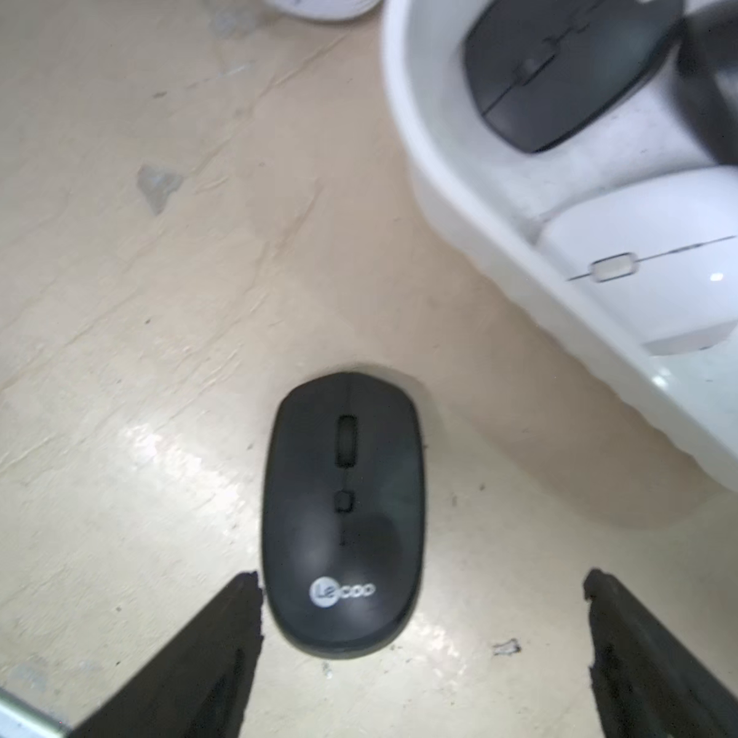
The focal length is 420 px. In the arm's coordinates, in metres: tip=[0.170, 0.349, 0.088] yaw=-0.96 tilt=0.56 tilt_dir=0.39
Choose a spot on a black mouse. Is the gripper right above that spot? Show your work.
Black mouse: pixel (344, 478)
Going straight down, the gripper lands at: (408, 532)
Error right in the picture: about -0.022 m
Error up in the picture: about 0.018 m
Picture right, in the arm's axes = (cos(yaw), sin(yaw)) = (cos(-0.96), sin(-0.96)) = (0.574, -0.819)
Picture up, in the arm's axes = (-sin(yaw), cos(yaw)) = (0.819, 0.574)
Move = error right * picture right + error up * picture up = -0.022 * (0.574, -0.819) + 0.018 * (0.819, 0.574) = (0.002, 0.028) m
New position = tip + move = (0.170, 0.349) + (0.002, 0.028) = (0.172, 0.377) m
Length of the move = sqrt(0.002^2 + 0.028^2) = 0.028 m
Lined up (within 0.02 m)? 0.028 >= 0.02, so no
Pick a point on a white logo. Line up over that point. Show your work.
White logo: pixel (328, 590)
Going straight down, the gripper lands at: (408, 532)
Error right in the picture: about -0.026 m
Error up in the picture: about -0.017 m
Picture right, in the arm's axes = (cos(yaw), sin(yaw)) = (cos(-0.96), sin(-0.96)) = (0.574, -0.819)
Picture up, in the arm's axes = (-sin(yaw), cos(yaw)) = (0.819, 0.574)
Move = error right * picture right + error up * picture up = -0.026 * (0.574, -0.819) + (-0.017) * (0.819, 0.574) = (-0.029, 0.012) m
New position = tip + move = (0.170, 0.349) + (-0.029, 0.012) = (0.141, 0.361) m
Length of the move = sqrt((-0.029)^2 + 0.012^2) = 0.031 m
Lined up already (within 0.02 m)? 0.031 >= 0.02, so no
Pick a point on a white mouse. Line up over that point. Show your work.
White mouse: pixel (672, 247)
Going straight down, the gripper lands at: (408, 532)
Error right in the picture: about 0.098 m
Error up in the picture: about 0.098 m
Picture right, in the arm's axes = (cos(yaw), sin(yaw)) = (cos(-0.96), sin(-0.96)) = (0.574, -0.819)
Picture up, in the arm's axes = (-sin(yaw), cos(yaw)) = (0.819, 0.574)
Move = error right * picture right + error up * picture up = 0.098 * (0.574, -0.819) + 0.098 * (0.819, 0.574) = (0.137, -0.024) m
New position = tip + move = (0.170, 0.349) + (0.137, -0.024) = (0.307, 0.325) m
Length of the move = sqrt(0.137^2 + (-0.024)^2) = 0.139 m
Lined up already (within 0.02 m)? 0.139 >= 0.02, so no
